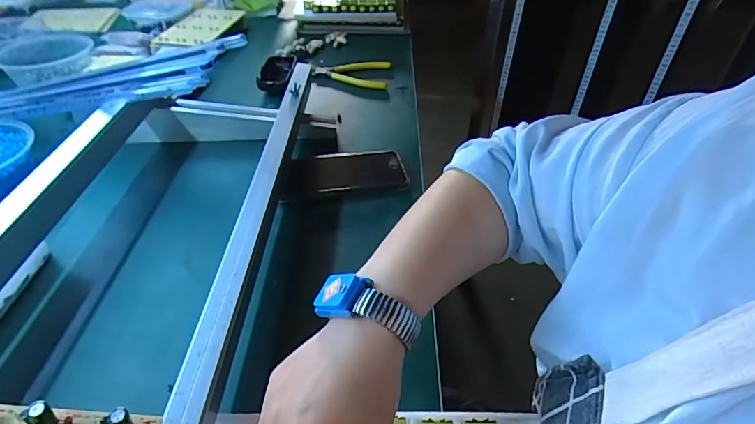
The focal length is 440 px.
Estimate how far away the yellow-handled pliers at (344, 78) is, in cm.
77.5
